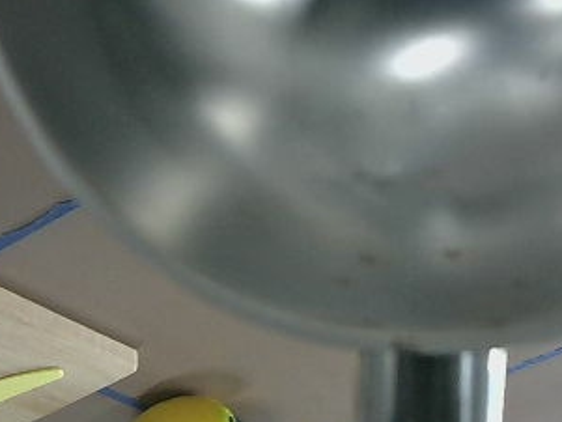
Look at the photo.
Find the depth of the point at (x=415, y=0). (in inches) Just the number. 5
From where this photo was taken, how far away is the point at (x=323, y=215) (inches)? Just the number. 5
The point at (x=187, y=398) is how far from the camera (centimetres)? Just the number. 67
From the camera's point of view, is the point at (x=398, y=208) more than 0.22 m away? No
